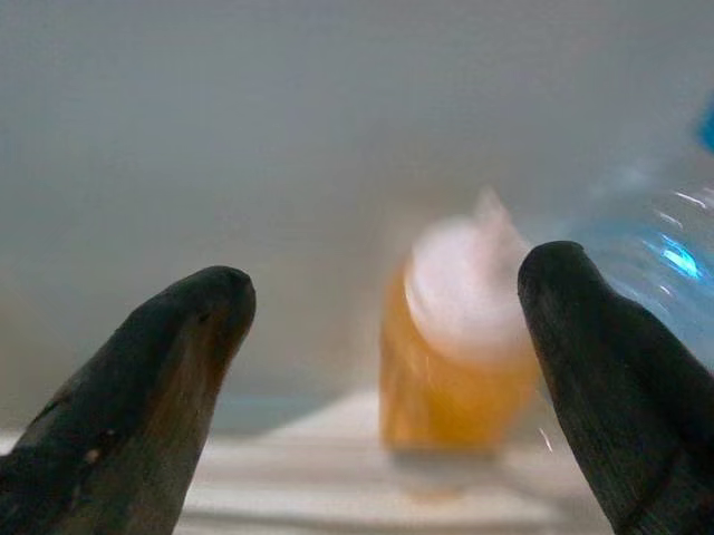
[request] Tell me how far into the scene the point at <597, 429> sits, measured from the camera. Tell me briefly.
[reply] The depth of the point at <597, 429> is 72 mm.
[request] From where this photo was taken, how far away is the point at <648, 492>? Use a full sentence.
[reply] The range from the camera to the point at <648, 492> is 61 mm.
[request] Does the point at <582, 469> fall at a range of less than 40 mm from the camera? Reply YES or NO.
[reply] NO
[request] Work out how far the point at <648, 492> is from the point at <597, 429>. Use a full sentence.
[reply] As the crow flies, the point at <648, 492> to the point at <597, 429> is 12 mm.
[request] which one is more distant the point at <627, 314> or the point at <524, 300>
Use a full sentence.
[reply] Measured from the camera, the farther of the point at <627, 314> and the point at <524, 300> is the point at <524, 300>.
